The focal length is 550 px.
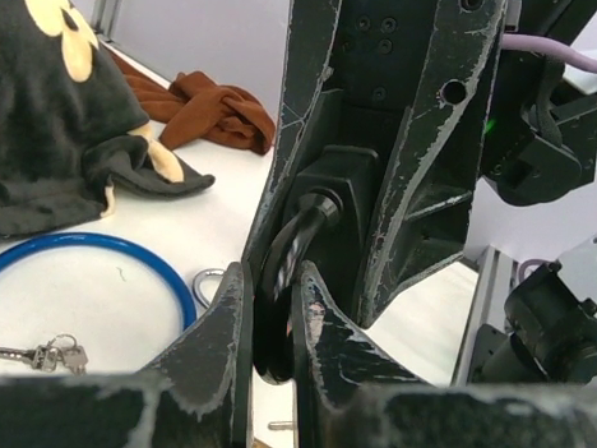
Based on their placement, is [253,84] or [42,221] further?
[253,84]

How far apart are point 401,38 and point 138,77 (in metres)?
0.619

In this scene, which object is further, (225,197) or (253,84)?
(253,84)

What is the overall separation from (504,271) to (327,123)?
25.48 inches

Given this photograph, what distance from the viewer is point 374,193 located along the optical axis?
0.173 m

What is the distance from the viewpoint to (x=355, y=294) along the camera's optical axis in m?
0.156

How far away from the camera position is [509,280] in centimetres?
75.8

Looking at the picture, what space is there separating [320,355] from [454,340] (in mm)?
560

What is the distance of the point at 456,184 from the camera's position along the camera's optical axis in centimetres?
20.3

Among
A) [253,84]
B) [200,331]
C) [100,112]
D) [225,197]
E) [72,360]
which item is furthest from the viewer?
[253,84]

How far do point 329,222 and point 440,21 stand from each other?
0.270 feet

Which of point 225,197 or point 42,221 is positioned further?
point 225,197

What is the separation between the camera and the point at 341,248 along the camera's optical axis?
0.518ft

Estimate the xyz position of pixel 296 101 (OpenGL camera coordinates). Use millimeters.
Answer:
(-1, 43, -190)

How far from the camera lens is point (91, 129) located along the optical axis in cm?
53.5

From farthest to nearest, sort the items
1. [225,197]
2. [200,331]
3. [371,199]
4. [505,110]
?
[225,197], [505,110], [371,199], [200,331]

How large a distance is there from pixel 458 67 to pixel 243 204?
483mm

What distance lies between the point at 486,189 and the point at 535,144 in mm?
530

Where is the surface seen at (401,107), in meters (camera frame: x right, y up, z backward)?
(0.039, 0.044, -0.209)

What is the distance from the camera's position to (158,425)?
34 millimetres

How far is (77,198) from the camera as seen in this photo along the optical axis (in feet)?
1.709

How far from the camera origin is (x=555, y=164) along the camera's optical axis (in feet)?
0.976

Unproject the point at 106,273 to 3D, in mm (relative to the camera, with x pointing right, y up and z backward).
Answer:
(-167, -43, -477)
